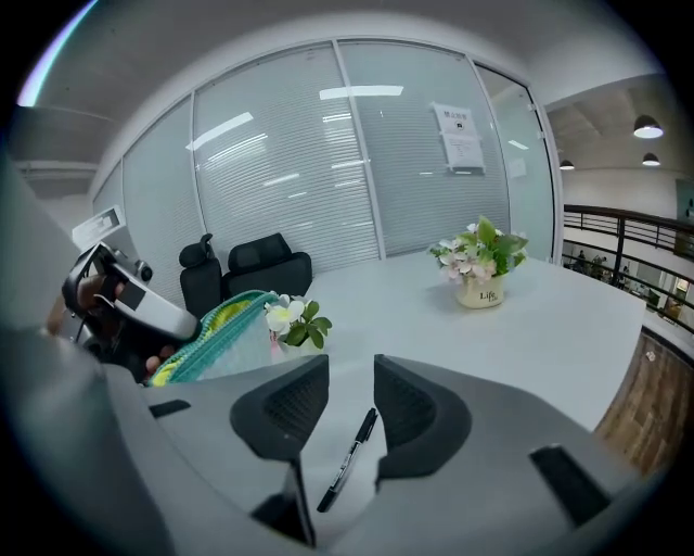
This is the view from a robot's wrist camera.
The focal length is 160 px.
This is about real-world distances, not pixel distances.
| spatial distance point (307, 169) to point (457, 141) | 98 centimeters |
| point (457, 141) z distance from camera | 77 centimeters |
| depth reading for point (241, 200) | 83 centimeters |
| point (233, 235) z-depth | 88 centimeters |
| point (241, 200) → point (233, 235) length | 22 centimeters |
